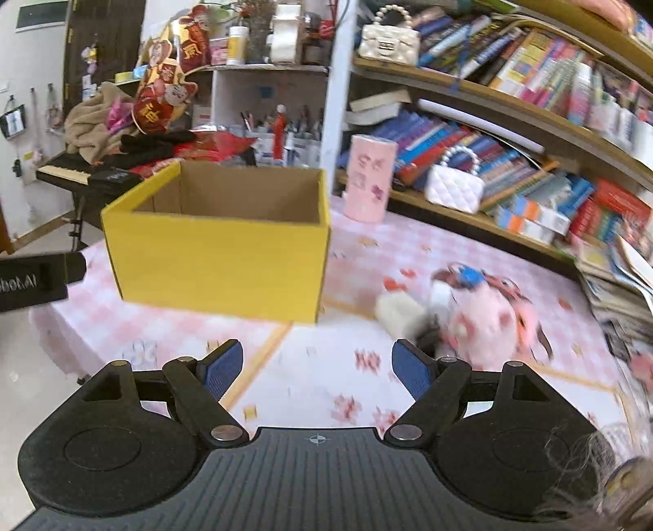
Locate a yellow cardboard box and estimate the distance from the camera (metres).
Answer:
[220, 261], 0.282 metres

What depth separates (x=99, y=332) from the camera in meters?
0.268

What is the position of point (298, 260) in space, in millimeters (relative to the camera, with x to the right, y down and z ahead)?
(-17, -11, 282)

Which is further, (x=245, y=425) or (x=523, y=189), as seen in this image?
(x=523, y=189)

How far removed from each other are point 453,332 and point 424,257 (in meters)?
0.256

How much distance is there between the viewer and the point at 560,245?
53.8 cm

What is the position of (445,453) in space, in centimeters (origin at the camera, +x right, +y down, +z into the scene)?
(2.5, 3.5, 4.8)

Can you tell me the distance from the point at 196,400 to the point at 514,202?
2.352 ft

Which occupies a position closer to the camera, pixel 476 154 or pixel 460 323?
pixel 460 323

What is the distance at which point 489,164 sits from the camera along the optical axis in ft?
1.911

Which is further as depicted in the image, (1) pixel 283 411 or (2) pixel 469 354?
(2) pixel 469 354

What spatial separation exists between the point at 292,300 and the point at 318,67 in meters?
0.613

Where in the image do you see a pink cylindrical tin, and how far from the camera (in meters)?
(369,179), 0.537 meters

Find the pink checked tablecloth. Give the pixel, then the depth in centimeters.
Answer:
[359,360], 29.7 centimeters

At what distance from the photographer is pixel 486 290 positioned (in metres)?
0.255

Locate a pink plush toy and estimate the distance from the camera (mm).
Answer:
(489,319), 238 mm

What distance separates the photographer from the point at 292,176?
442mm

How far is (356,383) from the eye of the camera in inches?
10.66

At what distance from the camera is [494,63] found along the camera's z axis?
0.470 meters

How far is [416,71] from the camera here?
50.4 cm

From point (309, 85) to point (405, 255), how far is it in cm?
70.8
